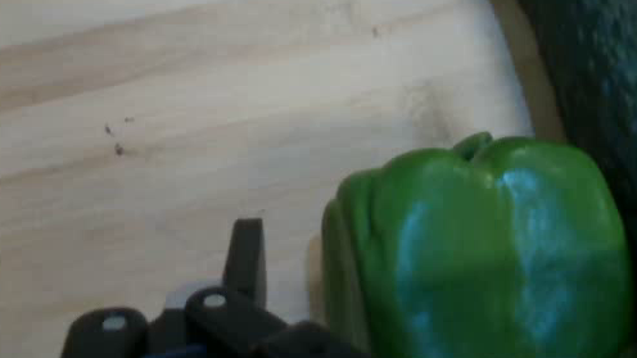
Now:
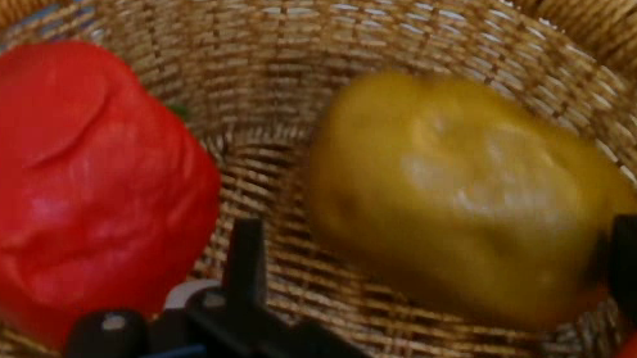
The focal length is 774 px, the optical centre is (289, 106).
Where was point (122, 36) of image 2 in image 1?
out of view
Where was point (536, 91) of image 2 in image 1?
out of view
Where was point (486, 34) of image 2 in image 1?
out of view
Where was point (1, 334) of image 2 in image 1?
out of view
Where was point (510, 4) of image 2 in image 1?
out of view
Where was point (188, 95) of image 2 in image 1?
out of view
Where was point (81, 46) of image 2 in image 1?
out of view
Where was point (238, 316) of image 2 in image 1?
on the gripper
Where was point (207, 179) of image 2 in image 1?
out of view
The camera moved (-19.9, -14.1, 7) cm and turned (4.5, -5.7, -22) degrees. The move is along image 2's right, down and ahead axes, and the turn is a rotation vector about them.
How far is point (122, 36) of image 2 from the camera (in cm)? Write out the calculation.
Match in image 1: out of view, so can't triangulate
Depth by eye ≈ 24.0 cm
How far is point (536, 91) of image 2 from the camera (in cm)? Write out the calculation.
Match in image 1: out of view, so can't triangulate
Depth by eye ≈ 23.7 cm
